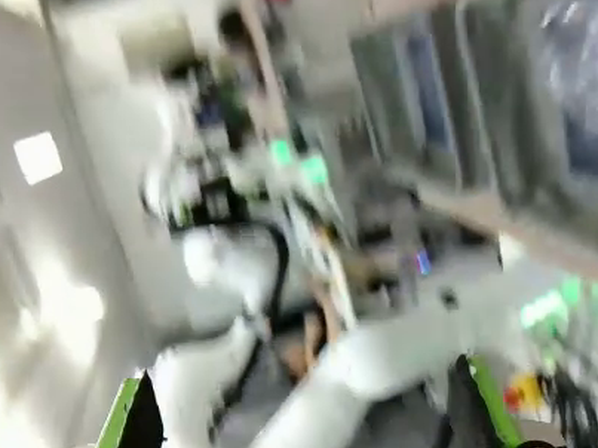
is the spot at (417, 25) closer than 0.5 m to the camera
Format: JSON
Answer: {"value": false}
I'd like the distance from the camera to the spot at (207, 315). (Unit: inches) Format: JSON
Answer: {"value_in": 211}
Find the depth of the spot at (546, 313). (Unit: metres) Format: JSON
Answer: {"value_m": 0.82}
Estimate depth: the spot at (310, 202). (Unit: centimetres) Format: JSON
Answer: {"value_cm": 248}
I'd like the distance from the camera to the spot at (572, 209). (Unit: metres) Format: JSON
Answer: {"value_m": 0.49}
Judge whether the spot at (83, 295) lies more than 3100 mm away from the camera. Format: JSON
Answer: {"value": true}
